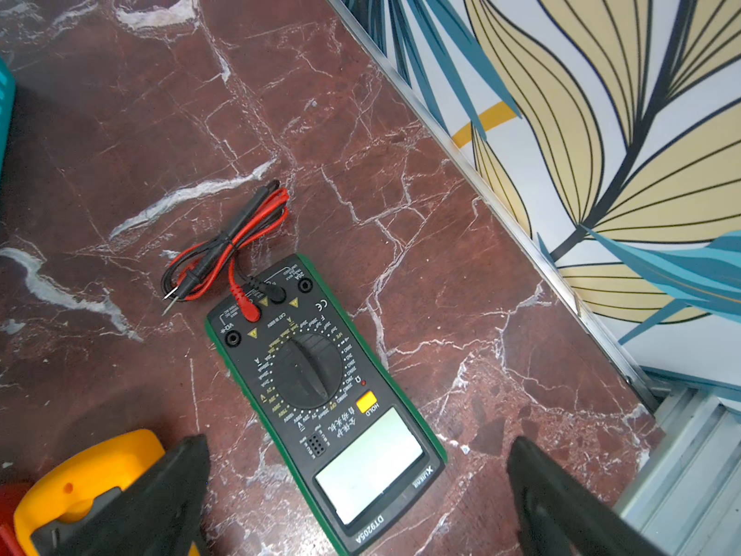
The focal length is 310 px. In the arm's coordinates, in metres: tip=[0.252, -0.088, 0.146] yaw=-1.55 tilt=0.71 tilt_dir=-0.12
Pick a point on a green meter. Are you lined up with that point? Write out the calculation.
Green meter: pixel (362, 452)
Going straight down, the gripper lands at: (334, 401)
Error right in the picture: about 0.019 m
Error up in the picture: about -0.029 m
Picture right, in the arm's axes = (cos(yaw), sin(yaw)) = (cos(-1.55), sin(-1.55)) = (0.021, -1.000)
Picture up, in the arm's axes = (-sin(yaw), cos(yaw)) = (1.000, 0.021)
Move = error right * picture right + error up * picture up = 0.019 * (0.021, -1.000) + (-0.029) * (1.000, 0.021) = (-0.029, -0.020) m
Goal = tip + move = (0.252, -0.088) + (-0.029, -0.020) = (0.223, -0.108) m
Distance to move = sqrt((-0.029)^2 + (-0.020)^2) = 0.035 m
Lined up (within 0.02 m)? 0.035 >= 0.02, so no
